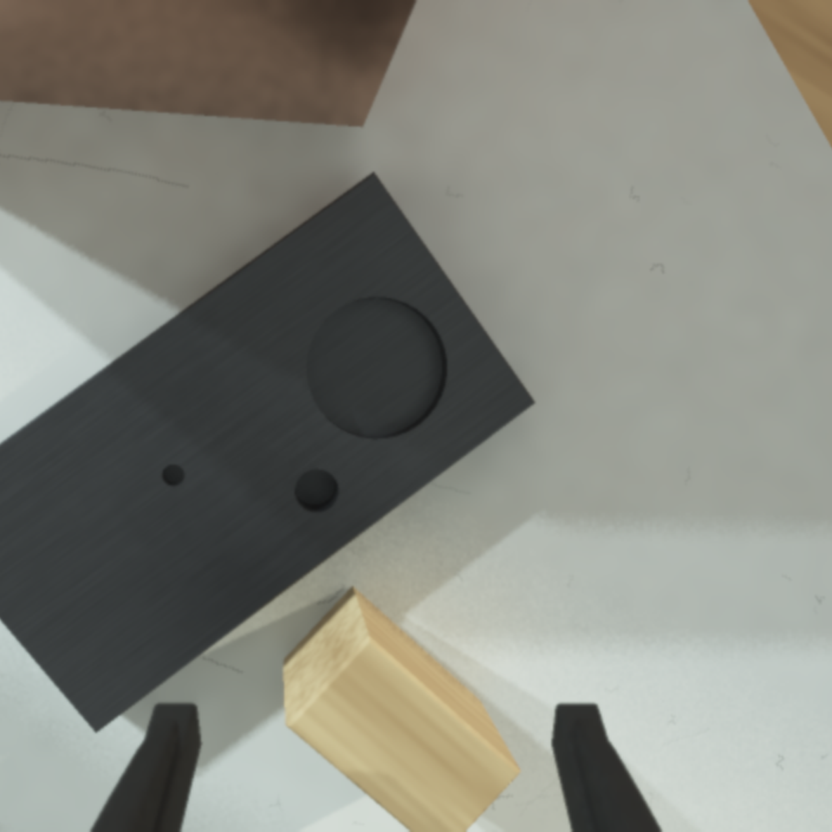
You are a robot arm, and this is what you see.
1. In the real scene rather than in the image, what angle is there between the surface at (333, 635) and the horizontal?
90 deg
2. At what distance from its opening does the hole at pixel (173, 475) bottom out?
0.004 metres
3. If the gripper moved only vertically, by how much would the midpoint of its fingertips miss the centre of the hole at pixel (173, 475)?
0.050 metres
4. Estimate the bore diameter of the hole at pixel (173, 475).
0.004 metres
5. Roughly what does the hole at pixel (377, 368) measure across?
0.029 metres
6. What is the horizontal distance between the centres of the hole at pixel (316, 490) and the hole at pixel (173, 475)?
0.029 metres
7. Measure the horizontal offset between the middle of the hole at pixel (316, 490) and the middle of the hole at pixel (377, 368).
0.028 metres
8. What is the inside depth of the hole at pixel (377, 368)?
0.006 metres
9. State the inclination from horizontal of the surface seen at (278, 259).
1 deg
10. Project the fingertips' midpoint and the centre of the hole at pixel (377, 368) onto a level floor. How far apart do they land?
0.056 metres
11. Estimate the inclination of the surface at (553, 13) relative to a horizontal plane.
0 deg
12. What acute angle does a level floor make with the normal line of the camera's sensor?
79 deg
